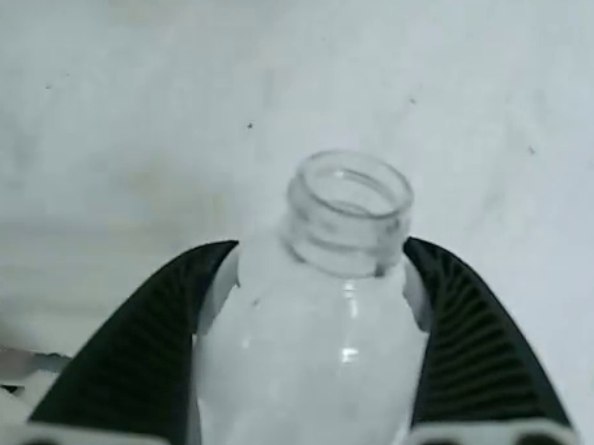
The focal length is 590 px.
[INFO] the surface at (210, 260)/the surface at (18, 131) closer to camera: the surface at (210, 260)
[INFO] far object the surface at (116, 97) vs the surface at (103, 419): the surface at (116, 97)
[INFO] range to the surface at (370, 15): 185 mm
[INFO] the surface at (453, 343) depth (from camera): 101 mm
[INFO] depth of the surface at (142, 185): 217 mm
